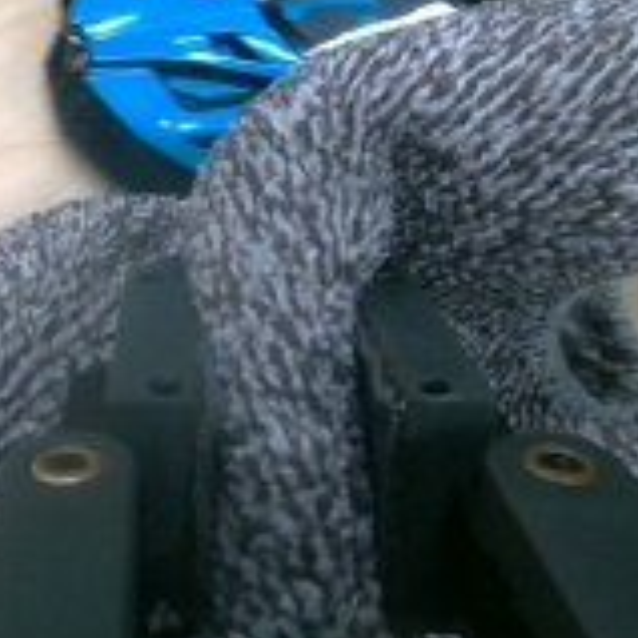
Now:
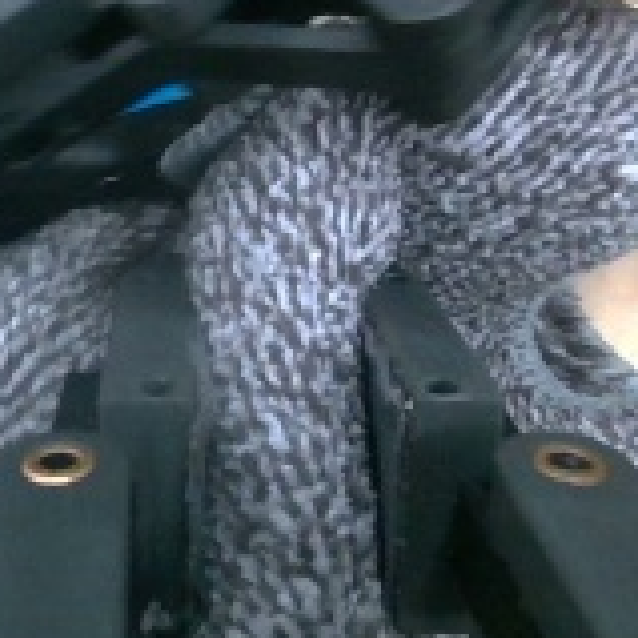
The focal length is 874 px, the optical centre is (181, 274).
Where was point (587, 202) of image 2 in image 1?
moved
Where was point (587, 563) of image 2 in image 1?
on the gripper
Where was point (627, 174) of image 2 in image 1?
moved
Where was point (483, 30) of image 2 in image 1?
moved
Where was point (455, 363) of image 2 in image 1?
on the gripper
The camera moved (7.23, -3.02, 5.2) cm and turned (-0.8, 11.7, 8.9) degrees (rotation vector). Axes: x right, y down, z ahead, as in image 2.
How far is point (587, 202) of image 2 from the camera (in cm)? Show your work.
In image 1: it moved, so can't triangulate
Depth by eye ~ 8.3 cm
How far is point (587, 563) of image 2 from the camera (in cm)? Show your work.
In image 1: it moves with the camera, so can't triangulate
Depth by eye ~ 5.5 cm
